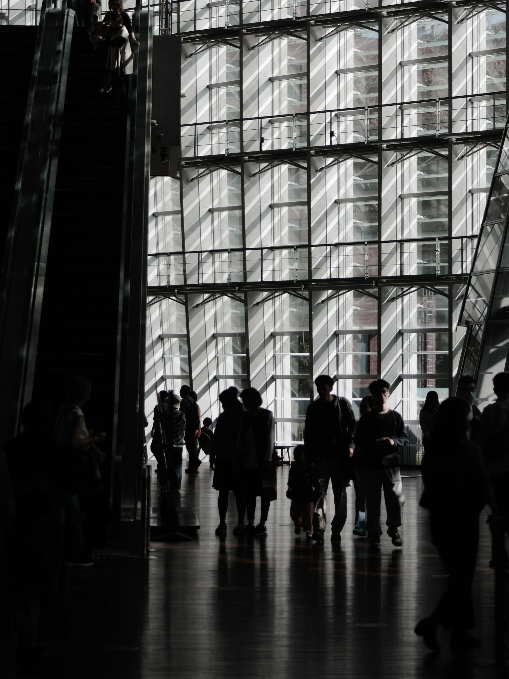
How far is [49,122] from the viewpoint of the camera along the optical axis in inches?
758

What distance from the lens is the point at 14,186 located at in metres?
18.5

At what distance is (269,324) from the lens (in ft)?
132

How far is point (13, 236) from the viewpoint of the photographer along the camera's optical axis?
16961 mm

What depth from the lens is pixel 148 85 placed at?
2049 centimetres

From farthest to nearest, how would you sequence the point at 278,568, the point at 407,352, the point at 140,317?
the point at 407,352 > the point at 140,317 > the point at 278,568

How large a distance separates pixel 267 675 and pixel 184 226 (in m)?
34.2

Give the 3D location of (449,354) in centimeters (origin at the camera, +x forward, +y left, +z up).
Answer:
(3640, -451, -34)

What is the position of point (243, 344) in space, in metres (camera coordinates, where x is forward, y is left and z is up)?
(40.81, 0.28, -0.12)

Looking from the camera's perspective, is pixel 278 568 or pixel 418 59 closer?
pixel 278 568

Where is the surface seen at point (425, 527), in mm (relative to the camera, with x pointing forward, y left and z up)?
(17544, -1897, -2078)

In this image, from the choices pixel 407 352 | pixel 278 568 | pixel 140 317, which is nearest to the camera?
pixel 278 568

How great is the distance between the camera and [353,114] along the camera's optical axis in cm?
3856

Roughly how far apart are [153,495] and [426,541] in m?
7.70

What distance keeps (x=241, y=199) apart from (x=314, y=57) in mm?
4289

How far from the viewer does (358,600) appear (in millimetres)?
10801

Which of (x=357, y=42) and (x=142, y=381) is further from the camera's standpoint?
(x=357, y=42)

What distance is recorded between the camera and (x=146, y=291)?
18358mm

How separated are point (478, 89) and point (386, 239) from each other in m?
4.17

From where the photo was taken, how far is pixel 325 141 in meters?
38.8

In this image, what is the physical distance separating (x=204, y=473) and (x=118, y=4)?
14383 millimetres

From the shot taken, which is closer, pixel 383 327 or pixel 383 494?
pixel 383 494

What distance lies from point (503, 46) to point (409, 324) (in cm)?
687
